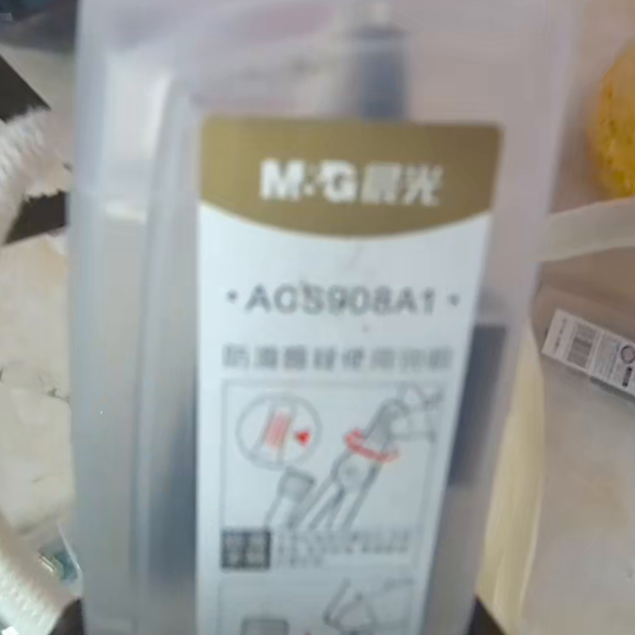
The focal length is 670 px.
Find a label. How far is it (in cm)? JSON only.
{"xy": [340, 210], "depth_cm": 5.8}
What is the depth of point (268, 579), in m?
0.067
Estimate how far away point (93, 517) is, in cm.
6.8
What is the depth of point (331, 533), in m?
0.066
